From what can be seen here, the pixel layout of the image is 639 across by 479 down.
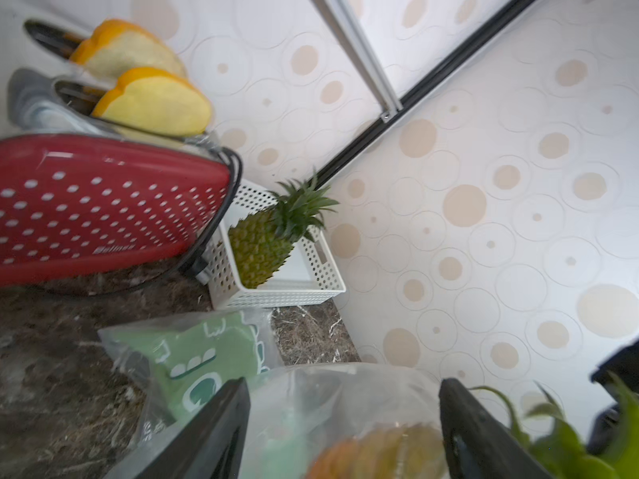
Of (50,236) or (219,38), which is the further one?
(219,38)

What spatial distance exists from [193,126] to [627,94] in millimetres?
840

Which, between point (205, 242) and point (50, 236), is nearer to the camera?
point (50, 236)

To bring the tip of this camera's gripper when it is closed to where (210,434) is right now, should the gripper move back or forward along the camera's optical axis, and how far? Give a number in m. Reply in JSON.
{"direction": "back", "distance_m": 0.023}

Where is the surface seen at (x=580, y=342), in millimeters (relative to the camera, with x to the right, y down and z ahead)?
(564, 208, 532)

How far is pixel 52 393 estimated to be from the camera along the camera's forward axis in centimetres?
28.1

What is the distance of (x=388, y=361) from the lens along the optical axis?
74.8cm

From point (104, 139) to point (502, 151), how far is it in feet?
2.485

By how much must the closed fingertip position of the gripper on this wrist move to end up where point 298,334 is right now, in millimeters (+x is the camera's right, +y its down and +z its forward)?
(-51, 142, 491)

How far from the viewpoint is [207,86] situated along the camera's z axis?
51.0 centimetres

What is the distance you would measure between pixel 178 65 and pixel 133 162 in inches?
5.78

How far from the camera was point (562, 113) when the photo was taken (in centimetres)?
57.3

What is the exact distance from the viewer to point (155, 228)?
0.357 metres

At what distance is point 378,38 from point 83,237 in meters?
0.612

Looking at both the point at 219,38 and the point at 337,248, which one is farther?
the point at 337,248

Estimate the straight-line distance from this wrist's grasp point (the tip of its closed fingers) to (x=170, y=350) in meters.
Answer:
0.281

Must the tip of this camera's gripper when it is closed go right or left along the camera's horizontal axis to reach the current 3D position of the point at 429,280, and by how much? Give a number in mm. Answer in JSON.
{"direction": "right", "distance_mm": 292}

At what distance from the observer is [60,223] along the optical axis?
264 millimetres

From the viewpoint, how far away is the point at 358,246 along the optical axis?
822 mm

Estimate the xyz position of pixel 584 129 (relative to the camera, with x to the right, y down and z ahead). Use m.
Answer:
(0.593, -0.230, 0.550)

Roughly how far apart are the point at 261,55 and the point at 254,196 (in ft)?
0.880

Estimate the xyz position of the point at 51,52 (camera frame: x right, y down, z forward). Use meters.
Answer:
(-0.228, -0.151, 0.250)

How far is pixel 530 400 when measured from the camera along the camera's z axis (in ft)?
1.875

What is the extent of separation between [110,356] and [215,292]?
0.154 meters

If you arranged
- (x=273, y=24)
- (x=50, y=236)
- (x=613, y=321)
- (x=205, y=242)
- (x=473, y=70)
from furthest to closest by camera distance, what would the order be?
(x=473, y=70) → (x=613, y=321) → (x=273, y=24) → (x=205, y=242) → (x=50, y=236)

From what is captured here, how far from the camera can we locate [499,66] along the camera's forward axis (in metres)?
0.647

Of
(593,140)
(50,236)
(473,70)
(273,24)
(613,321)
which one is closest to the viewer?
(50,236)
